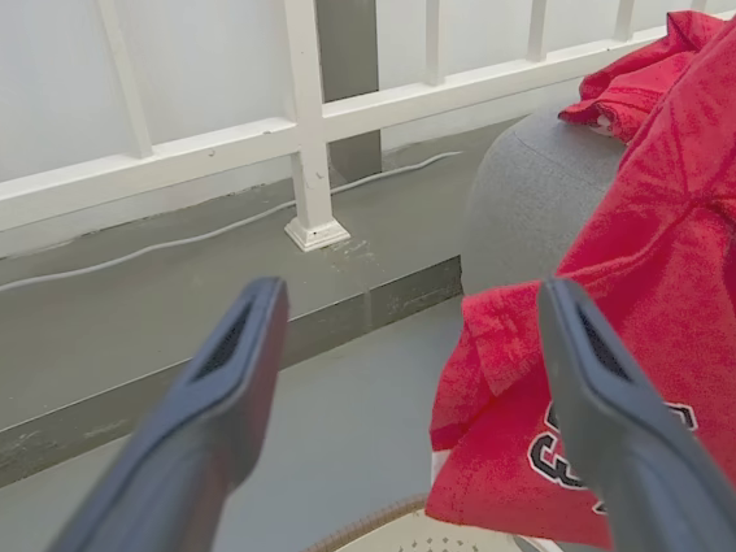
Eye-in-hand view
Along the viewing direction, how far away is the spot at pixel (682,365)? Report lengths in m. 0.197
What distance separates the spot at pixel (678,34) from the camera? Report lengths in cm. 53.3
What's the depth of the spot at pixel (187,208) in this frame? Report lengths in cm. 100.9
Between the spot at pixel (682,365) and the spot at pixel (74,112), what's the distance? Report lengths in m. 0.909
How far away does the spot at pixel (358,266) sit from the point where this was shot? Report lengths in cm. 85.9
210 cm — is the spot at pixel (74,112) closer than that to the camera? yes
